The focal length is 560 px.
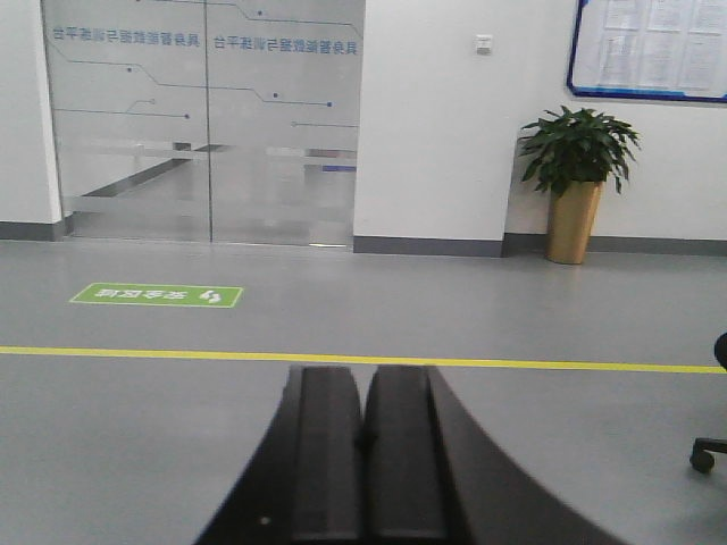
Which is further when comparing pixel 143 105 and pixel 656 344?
pixel 143 105

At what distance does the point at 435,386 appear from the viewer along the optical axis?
122 millimetres

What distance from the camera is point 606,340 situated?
2448 mm

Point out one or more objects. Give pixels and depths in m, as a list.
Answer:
- black chair caster (701, 457): 1.624 m

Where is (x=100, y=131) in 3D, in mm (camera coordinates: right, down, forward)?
(-1572, -743, 3379)

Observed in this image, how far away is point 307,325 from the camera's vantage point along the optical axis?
2.454m

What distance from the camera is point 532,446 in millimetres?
1694

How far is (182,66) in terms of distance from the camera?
3.286 meters

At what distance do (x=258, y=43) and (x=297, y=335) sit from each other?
6.056ft

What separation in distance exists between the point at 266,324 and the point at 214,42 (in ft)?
5.873

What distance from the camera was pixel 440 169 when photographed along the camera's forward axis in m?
3.438

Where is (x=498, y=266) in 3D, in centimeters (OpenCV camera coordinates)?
(81.7, 7.0, 337.2)

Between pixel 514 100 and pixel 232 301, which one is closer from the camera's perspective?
pixel 232 301

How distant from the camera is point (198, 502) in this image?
1413mm

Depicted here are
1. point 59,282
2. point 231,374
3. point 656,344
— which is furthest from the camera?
point 59,282

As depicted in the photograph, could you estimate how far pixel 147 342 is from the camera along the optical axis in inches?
88.03

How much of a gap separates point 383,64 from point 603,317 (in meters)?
1.848

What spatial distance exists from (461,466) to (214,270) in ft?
10.203
